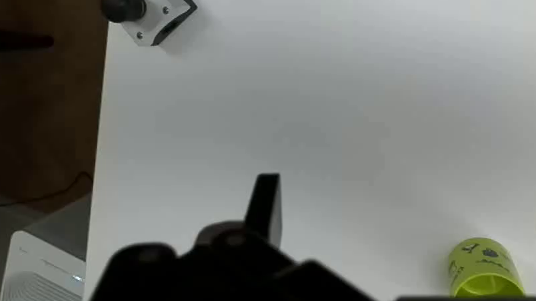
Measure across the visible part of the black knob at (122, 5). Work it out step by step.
True size ≈ 5.2 cm
Opposite edges: (101, 5), (147, 5)
Apparent size = 147 - 101 = 46 px
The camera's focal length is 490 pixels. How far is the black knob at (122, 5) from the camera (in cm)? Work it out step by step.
Depth = focal length * true size / apparent size = 490 * 5.2 / 46 = 55.4 cm
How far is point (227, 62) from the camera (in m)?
0.657
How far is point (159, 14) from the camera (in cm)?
60.4
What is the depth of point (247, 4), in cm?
63.3
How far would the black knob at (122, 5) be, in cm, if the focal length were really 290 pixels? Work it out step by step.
Depth = focal length * true size / apparent size = 290 * 5.2 / 46 = 32.8 cm
